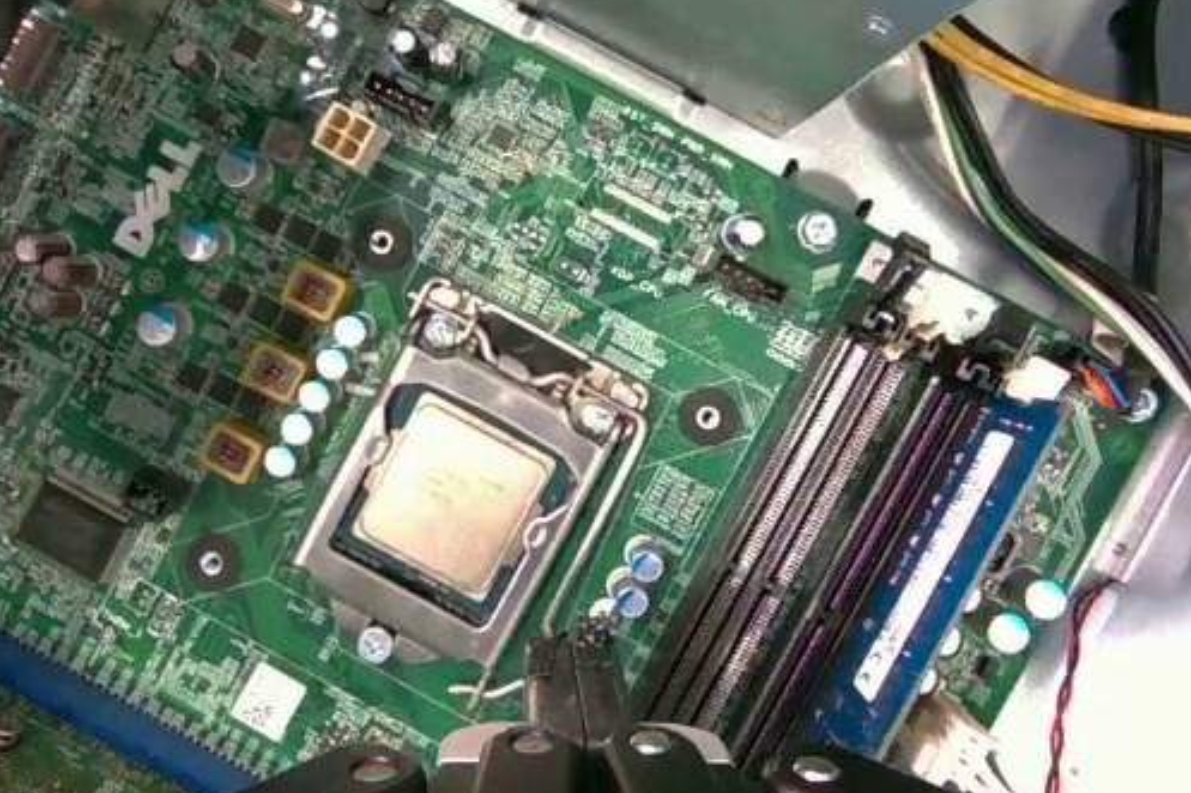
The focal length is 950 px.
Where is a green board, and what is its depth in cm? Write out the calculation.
Position in the image: (557, 197)
Endpoints: (153, 713), (501, 36)
Apparent size = √((501 − 153)² + (713 − 36)²) = 761 px
Actual size ≈ 15.8 cm
Depth = focal length × actual size / apparent size = 950 × 15.8 / 761 = 19.7 cm
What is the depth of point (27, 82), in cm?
19.5
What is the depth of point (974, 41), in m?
0.17
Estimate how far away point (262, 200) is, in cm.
19.6
